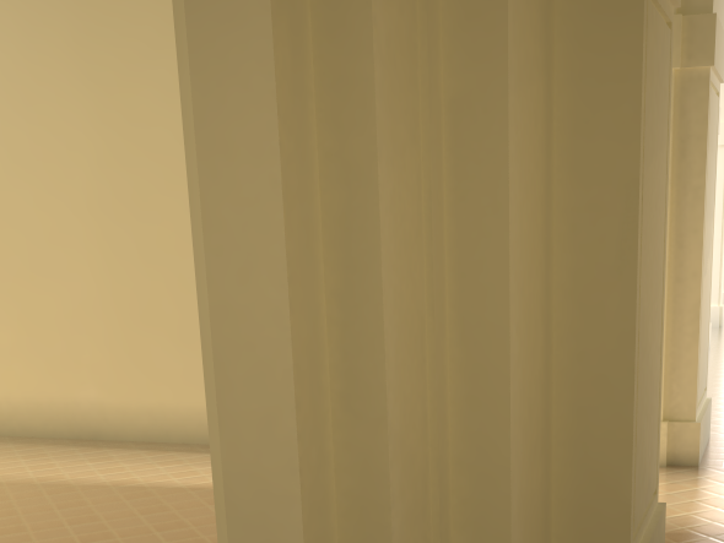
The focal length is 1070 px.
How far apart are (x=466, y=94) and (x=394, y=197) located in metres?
0.74

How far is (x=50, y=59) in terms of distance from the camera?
1239cm

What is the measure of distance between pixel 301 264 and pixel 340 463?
2.88 feet

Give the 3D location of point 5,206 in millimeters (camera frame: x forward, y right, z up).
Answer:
(12756, -3991, 676)

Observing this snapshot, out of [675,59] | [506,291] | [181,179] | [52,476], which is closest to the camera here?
[506,291]

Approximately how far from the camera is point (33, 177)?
12.6m

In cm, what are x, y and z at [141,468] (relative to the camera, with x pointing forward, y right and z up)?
(1090, -225, -198)

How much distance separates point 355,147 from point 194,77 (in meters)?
0.66

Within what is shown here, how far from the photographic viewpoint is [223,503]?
4.80 metres

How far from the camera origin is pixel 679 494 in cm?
899

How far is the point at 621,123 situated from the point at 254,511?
288 cm

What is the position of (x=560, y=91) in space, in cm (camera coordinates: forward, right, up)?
(592, 104, 91)

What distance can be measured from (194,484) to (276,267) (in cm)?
632

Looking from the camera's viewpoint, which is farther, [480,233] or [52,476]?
[52,476]

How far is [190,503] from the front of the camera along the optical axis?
941 centimetres

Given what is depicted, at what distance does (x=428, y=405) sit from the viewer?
16.4 feet

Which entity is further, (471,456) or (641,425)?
(641,425)

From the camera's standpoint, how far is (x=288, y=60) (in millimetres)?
4312

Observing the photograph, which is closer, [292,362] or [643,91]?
[292,362]

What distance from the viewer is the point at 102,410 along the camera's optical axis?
1250 centimetres

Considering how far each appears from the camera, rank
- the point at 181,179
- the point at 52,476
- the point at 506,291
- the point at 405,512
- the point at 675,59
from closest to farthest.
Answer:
the point at 405,512 < the point at 506,291 < the point at 675,59 < the point at 52,476 < the point at 181,179

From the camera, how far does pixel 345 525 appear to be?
4.59 metres

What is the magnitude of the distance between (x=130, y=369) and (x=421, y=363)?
7979 millimetres
